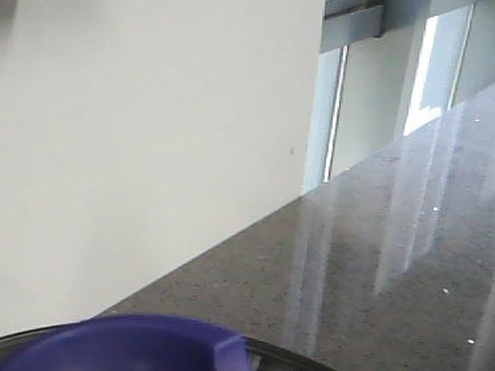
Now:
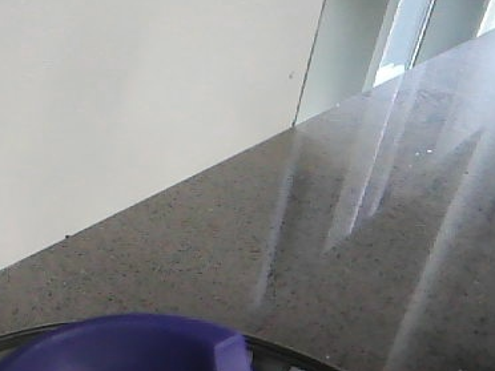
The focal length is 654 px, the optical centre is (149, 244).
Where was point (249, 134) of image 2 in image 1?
[256, 209]
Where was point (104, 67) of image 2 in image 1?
[101, 174]
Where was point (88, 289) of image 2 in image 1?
out of view
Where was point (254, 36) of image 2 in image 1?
[247, 125]
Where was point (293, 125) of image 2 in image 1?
[300, 195]
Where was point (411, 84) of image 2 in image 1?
[424, 140]
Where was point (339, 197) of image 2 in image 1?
[343, 263]
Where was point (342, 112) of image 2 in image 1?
[352, 176]
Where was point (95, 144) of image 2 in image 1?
[101, 239]
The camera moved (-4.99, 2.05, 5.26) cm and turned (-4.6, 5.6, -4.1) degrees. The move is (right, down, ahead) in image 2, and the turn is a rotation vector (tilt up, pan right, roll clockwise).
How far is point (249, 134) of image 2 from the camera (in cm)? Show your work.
In image 1: (256, 209)
Lens distortion: small
Corrected for the turn = (256, 209) rotated by (4.6, -5.6, 4.1) degrees = (196, 162)
Shift in x = 196 - 249 = -53 px
Pixels from centre = 196 - 149 = 47 px
Depth = (focal length * move right - pixels from centre * move ahead) / shift = (654 * (-4.99) - 47 * 5.26) / (-53) = (-3263.46 - 247.22) / (-53) = -3510.68 / (-53) = 66.2 cm
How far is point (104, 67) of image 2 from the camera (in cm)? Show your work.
In image 1: (101, 174)
Lens distortion: small
Corrected for the turn = (101, 174) rotated by (4.6, -5.6, 4.1) degrees = (42, 113)
Shift in x = 42 - 104 = -62 px
Pixels from centre = 42 - 149 = -107 px
Depth = (focal length * move right - pixels from centre * move ahead) / shift = (654 * (-4.99) - (-107) * 5.26) / (-62) = (-3263.46 - (-562.82)) / (-62) = -2700.64 / (-62) = 43.6 cm
